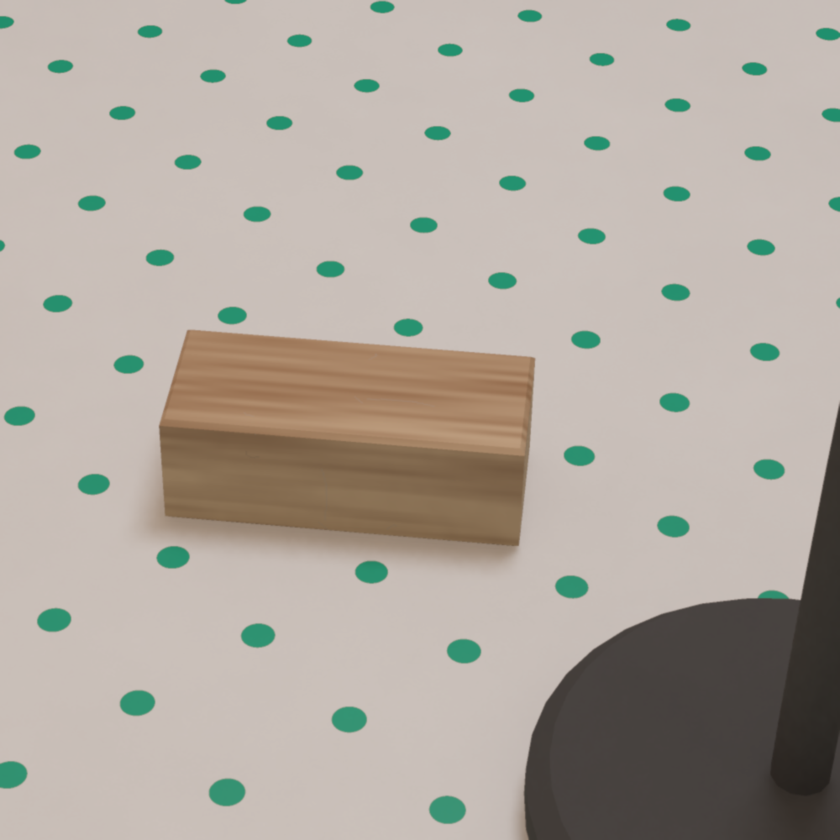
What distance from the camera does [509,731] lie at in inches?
21.57

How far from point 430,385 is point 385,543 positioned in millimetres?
41

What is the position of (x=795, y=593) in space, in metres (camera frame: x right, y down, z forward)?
(0.092, 0.043, 0.584)

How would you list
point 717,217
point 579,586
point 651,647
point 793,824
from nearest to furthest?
1. point 793,824
2. point 651,647
3. point 579,586
4. point 717,217

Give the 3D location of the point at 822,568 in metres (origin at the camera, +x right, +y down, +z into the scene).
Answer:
(0.080, 0.029, 0.472)

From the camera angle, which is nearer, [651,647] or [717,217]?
[651,647]

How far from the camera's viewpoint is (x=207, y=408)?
1.917ft

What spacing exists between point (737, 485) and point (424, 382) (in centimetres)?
8.8

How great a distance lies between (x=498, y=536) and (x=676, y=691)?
0.077 metres

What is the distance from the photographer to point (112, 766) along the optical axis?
537 millimetres

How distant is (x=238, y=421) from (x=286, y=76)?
212 mm

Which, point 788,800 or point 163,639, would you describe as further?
point 163,639

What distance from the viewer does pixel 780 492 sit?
2.011ft

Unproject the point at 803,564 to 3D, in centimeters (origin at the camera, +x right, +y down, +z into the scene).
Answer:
(9.5, 3.6, 59.2)

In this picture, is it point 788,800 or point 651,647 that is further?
point 651,647

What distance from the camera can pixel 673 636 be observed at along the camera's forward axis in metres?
0.547

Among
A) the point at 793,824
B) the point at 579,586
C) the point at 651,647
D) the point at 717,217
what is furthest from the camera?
the point at 717,217

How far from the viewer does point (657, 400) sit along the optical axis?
25.22 inches

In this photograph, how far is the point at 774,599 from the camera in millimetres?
557

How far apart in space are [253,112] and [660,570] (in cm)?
23.4

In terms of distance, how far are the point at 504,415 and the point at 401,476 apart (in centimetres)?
2.9

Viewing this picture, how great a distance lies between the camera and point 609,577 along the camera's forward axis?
1.928 ft

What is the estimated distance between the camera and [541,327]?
66.4 centimetres
